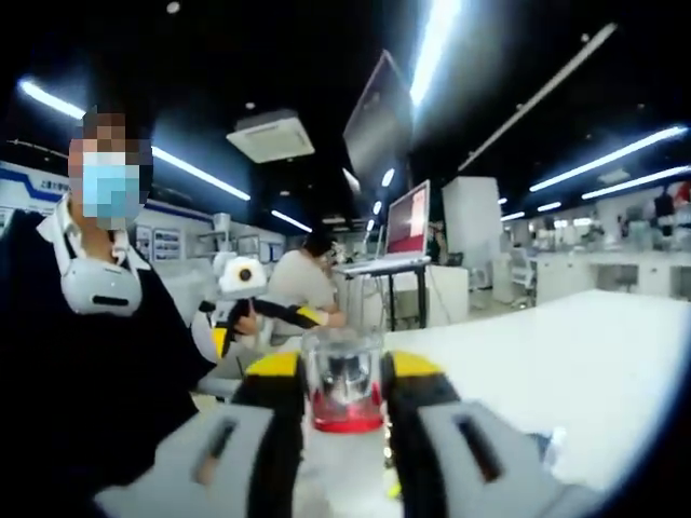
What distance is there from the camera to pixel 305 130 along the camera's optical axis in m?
2.476

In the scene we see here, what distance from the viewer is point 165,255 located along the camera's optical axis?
425.6cm

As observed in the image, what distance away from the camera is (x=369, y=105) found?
28.40 inches

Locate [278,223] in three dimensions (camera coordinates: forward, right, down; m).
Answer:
(6.023, -1.830, -0.878)

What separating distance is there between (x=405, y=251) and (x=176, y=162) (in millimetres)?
3536

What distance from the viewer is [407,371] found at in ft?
0.263

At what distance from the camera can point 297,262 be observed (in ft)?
5.770

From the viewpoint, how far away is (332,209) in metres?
5.610

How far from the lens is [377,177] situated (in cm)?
90.3

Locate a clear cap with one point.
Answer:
(342, 360)

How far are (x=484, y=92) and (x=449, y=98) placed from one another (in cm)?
48.7

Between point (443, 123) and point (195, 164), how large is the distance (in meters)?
3.975

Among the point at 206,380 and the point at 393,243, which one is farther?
the point at 393,243

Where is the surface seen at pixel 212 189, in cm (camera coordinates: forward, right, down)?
(427.1, -294.3, -147.8)

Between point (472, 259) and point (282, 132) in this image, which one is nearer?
point (282, 132)

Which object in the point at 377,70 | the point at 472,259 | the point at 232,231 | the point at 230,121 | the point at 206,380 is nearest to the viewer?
the point at 206,380

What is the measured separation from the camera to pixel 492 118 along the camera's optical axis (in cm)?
228.4

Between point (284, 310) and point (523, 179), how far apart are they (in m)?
5.803
